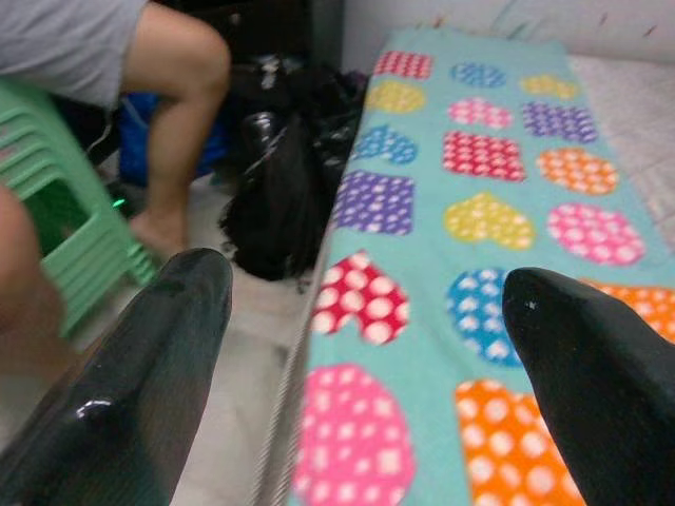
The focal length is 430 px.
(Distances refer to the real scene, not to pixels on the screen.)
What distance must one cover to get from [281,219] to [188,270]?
826 millimetres

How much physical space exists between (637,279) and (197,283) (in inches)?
24.13

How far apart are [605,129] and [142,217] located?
973mm

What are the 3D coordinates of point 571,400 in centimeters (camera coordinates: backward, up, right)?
(-7.6, -2.7, 4.1)

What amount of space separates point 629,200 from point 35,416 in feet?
2.575

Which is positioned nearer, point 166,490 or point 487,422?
point 166,490

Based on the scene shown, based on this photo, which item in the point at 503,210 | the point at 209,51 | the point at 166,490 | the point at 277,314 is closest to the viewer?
the point at 166,490

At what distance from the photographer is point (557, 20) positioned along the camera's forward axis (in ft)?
3.622

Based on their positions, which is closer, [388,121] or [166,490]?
[166,490]

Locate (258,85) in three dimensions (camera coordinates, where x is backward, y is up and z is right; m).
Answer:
(-1.005, 0.391, -0.196)

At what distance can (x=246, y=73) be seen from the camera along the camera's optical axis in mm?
980

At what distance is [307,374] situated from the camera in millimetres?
420

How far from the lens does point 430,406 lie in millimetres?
409

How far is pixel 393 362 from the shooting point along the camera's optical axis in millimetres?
441

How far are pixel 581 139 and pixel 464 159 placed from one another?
25.4 centimetres

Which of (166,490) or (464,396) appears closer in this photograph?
(166,490)

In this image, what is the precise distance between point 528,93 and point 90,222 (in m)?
0.930

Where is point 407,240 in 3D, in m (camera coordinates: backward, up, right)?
(-0.572, 0.014, 0.088)

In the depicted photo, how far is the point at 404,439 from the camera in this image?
386 mm

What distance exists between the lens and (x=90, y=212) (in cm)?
81.4

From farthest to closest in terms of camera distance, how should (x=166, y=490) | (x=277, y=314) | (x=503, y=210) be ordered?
(x=277, y=314) → (x=503, y=210) → (x=166, y=490)

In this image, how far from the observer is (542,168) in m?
0.713

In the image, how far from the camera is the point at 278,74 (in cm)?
97.1
